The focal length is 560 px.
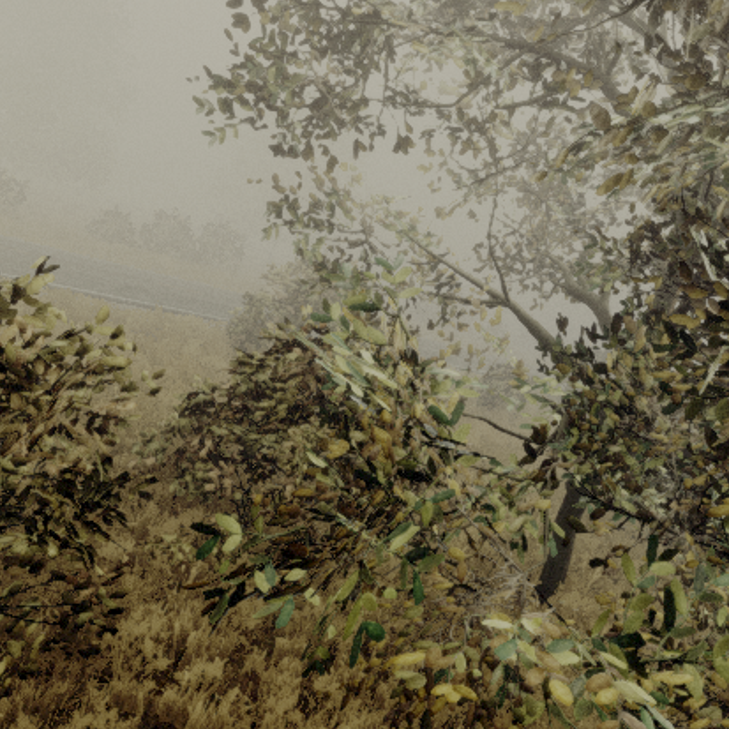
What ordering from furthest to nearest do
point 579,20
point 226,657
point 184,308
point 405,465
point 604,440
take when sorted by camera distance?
point 184,308 > point 579,20 > point 226,657 > point 604,440 > point 405,465

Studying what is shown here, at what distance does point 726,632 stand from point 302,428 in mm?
4205

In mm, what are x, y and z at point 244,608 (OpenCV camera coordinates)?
(-1067, 2248, 5640)

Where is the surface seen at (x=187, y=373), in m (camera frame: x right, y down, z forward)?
(-3.49, 0.13, 12.14)

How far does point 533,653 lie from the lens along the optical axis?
230 centimetres

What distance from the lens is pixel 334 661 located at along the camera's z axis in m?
5.71

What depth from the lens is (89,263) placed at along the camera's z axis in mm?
21653

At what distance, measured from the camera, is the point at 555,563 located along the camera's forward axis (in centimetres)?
758

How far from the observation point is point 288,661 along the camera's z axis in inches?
227

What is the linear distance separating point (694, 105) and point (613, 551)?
10.4 ft

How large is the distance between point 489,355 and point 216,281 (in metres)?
19.4

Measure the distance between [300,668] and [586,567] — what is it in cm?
501

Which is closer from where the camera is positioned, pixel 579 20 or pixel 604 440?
pixel 604 440

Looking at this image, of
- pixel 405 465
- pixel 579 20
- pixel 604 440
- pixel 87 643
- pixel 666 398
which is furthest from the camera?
pixel 579 20

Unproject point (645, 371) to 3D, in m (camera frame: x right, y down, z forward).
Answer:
(2.34, 0.05, 4.42)

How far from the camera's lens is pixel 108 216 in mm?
29047

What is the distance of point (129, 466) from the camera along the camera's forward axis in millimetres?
7396

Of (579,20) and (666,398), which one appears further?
(579,20)

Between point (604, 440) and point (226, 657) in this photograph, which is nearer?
point (604, 440)

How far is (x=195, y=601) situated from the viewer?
594 centimetres

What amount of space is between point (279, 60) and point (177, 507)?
544 centimetres

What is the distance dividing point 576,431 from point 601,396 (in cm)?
33
